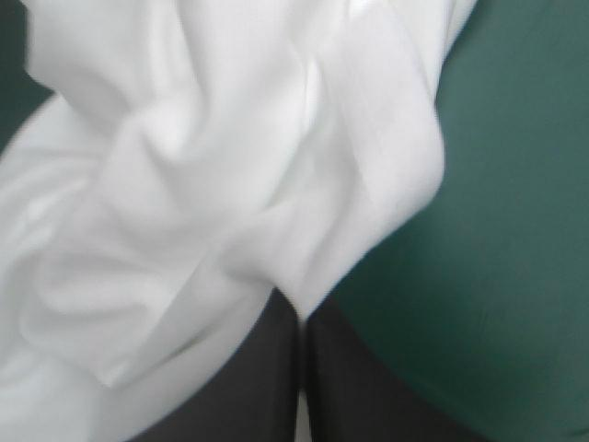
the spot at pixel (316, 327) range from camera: 95 millimetres.
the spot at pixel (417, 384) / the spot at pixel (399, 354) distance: 12 millimetres.
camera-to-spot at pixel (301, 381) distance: 114 millimetres.
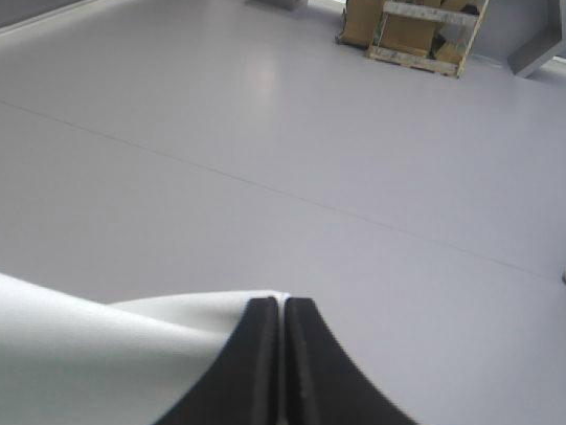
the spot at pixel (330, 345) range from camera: 95 millimetres.
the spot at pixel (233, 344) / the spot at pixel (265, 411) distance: 19 millimetres.
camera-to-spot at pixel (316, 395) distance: 79 millimetres.
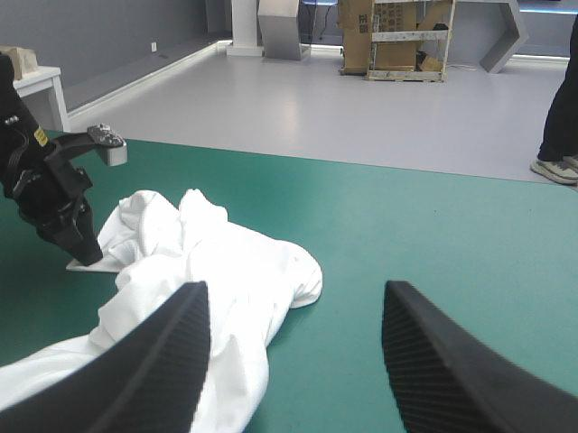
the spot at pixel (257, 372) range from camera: 345 millimetres.
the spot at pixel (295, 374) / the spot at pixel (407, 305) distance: 315 millimetres.
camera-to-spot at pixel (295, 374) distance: 387 millimetres.
